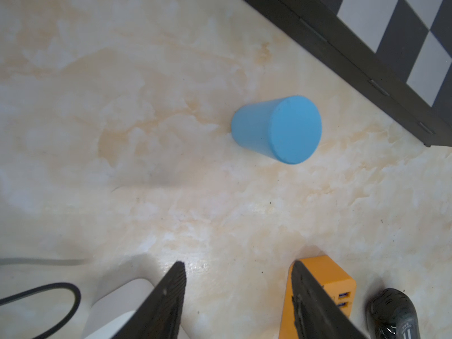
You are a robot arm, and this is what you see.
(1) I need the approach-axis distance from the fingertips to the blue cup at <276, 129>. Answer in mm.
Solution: 19 millimeters.
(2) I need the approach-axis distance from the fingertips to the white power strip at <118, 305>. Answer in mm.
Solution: 6 millimeters.
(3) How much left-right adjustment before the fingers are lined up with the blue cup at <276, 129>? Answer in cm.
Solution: Right 1.6 centimeters.
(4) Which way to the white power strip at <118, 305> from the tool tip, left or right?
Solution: Left.
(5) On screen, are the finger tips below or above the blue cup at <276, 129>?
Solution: Below.
